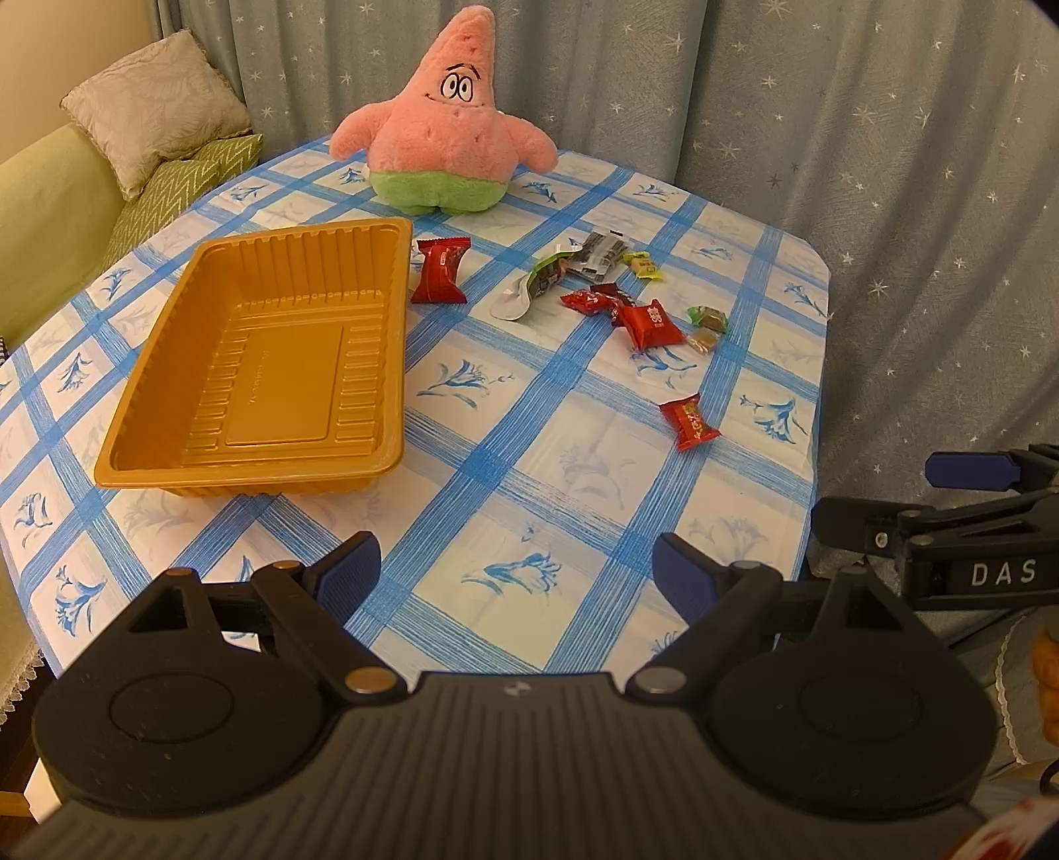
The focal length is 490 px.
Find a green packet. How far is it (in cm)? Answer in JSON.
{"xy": [546, 274], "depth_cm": 42.9}
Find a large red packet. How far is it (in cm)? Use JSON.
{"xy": [652, 324], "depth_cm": 39.4}
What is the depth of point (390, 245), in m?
0.418
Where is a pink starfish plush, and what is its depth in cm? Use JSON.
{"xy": [450, 126], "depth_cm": 43.1}
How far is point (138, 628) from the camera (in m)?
0.062
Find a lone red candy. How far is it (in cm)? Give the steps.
Location: (690, 420)
Endpoints: (679, 399), (700, 444)
Span in pixels = sqrt((700 - 679)^2 + (444 - 399)^2) = 50 px
Real span: about 3.7 cm
Depth = focal length * real span / span in pixels = 490 * 3.7 / 50 = 36.3 cm
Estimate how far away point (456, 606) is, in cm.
27.2
